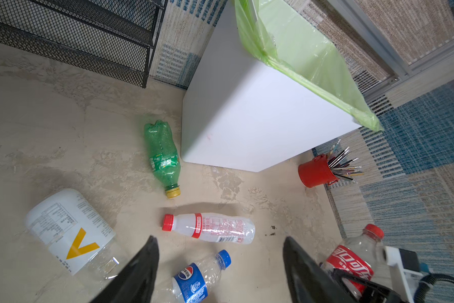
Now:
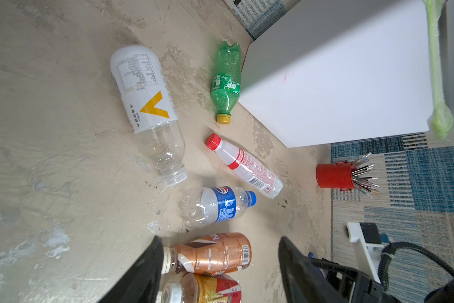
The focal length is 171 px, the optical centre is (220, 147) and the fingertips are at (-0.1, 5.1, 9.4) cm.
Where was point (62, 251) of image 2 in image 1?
out of view
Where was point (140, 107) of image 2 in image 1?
[65, 255]
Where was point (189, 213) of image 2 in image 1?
out of view
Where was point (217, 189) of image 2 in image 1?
[181, 275]
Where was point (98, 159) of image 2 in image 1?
out of view
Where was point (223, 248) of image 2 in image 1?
out of view
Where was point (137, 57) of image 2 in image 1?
[46, 212]
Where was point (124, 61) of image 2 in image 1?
[34, 223]
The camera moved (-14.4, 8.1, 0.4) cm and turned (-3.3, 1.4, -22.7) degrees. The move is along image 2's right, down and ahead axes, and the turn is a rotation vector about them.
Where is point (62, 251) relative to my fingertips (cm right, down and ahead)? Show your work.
Same point in image 1: out of view, so can't triangulate
Depth ≈ 20.1 cm
Right of the camera ≈ -18.7 cm
Down from the camera ≈ 11.6 cm
Offset = (right, down, depth) − fingertips = (-18.7, 11.6, 20.1) − (-0.1, 5.1, 9.4) = (-18.6, 6.5, 10.7) cm
Between the fingers? no
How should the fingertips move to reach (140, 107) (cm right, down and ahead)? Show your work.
Same point in image 1: (65, 255)
Lens distortion: small
Corrected for the turn = (65, 255) rotated by (3.3, -1.4, 22.7) degrees = (33, 176)
Disparity in x = 33 − 140 = -107 px
Pixels from centre = 33 − 220 = -187 px
Depth = (focal length × move right − pixels from centre × move ahead) / disparity = (171 × (-14.4) − (-187) × 0.4) / (-107) = (-2462.4 − (-74.8)) / (-107) = -2387.6 / (-107) = 22.3 cm
Right of the camera ≈ -10.4 cm
Down from the camera ≈ -4.8 cm
Offset = (right, down, depth) − fingertips = (-10.4, -4.8, 22.3) − (-0.1, 5.1, 9.4) = (-10.3, -9.9, 12.9) cm
Between the fingers? no
